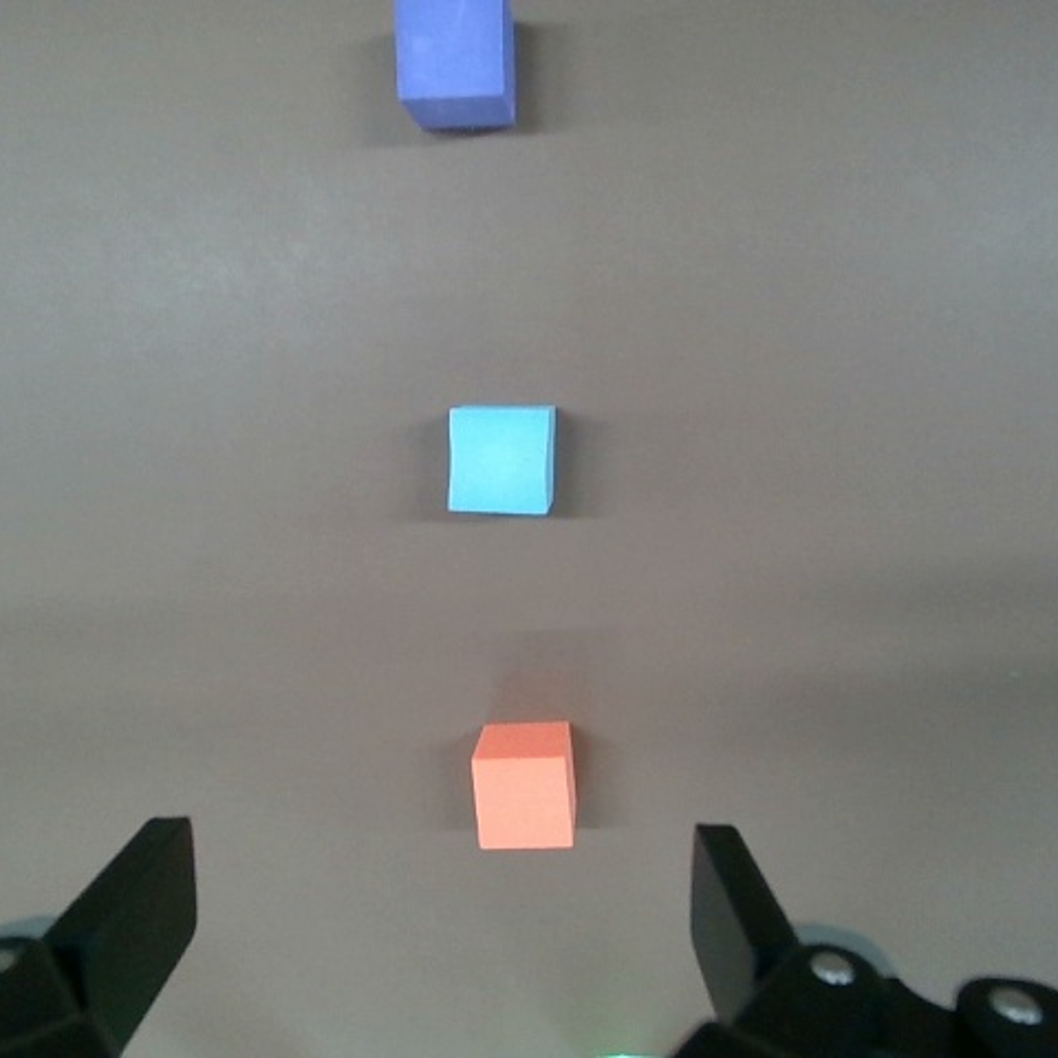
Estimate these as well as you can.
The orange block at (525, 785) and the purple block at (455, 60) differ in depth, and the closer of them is the purple block.
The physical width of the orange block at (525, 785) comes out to 6.7 centimetres.
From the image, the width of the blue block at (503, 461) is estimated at 6.4 centimetres.
